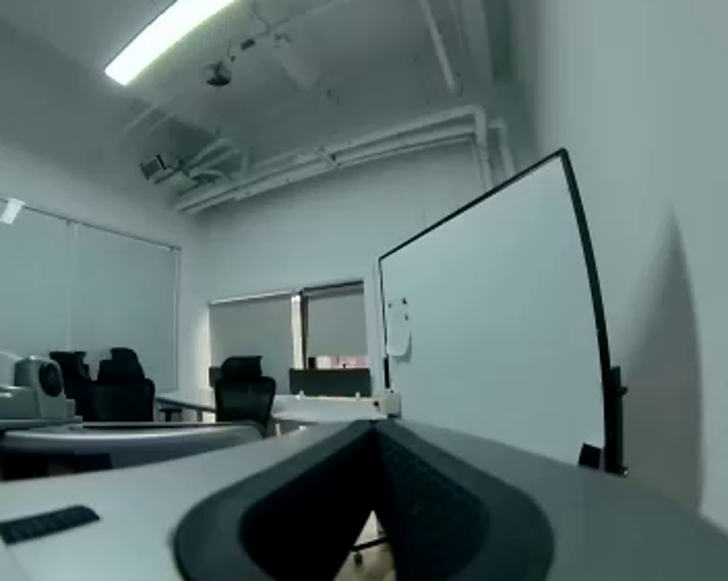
[request] In this picture, how far from the camera is the whiteboard at (499, 309)?
[reply] 0.91 metres
[request] How far away from the viewer does pixel (497, 110) sit?
[reply] 2.20 metres
